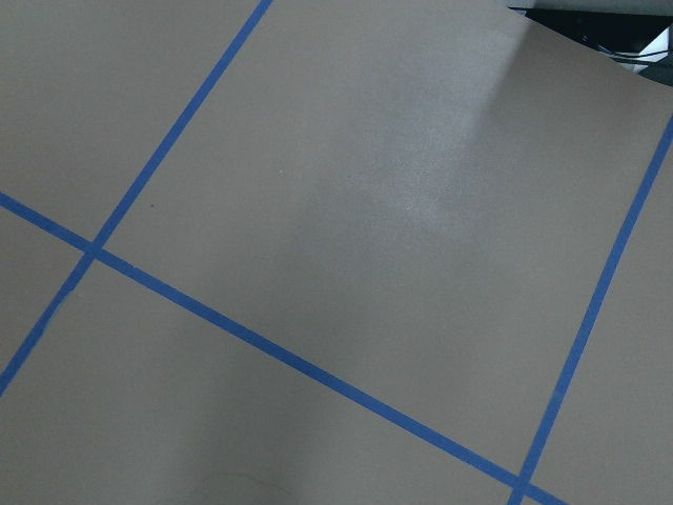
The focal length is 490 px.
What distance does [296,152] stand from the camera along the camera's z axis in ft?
1.447

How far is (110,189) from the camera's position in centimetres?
42.2

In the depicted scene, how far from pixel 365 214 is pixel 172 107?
20.1 cm

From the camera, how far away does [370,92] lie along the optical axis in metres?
0.459

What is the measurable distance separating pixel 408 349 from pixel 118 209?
27.6cm

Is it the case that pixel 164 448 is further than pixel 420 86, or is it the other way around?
pixel 420 86

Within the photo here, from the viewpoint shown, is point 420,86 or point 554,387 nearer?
point 554,387

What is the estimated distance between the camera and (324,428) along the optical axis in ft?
1.287

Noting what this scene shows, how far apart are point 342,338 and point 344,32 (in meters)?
0.293

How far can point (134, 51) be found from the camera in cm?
45.2

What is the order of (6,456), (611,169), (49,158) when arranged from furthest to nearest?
(611,169) > (49,158) > (6,456)

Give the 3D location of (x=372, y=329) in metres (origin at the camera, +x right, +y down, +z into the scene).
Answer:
(0.030, 0.067, 0.411)

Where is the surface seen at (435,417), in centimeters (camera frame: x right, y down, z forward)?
(8.2, 13.7, 39.9)

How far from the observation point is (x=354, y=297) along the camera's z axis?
416mm

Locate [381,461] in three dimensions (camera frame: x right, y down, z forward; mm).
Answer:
(36, 169, 390)

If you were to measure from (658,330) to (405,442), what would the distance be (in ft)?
0.806

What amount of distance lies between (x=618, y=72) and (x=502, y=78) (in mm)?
120

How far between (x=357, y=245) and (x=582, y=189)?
21.8cm

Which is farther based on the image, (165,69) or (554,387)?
(165,69)

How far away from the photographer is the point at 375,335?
410 millimetres

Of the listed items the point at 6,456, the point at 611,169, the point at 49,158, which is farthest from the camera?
the point at 611,169

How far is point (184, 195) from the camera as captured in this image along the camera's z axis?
426 millimetres

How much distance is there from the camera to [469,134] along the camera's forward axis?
0.456 m
